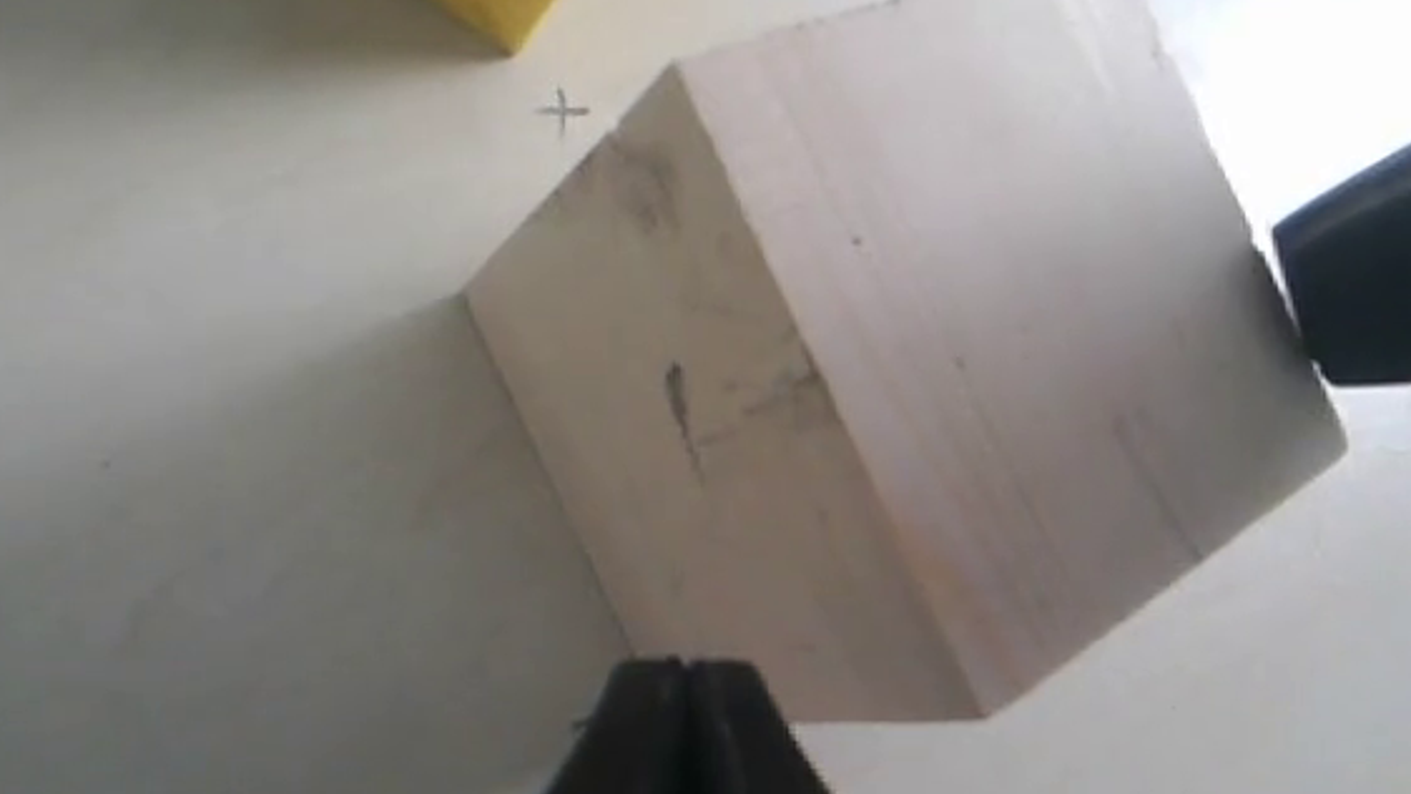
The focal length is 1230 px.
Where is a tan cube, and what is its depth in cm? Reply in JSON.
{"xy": [897, 353], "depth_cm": 12.5}
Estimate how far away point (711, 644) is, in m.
0.170
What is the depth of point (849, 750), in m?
0.216
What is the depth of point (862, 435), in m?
0.121
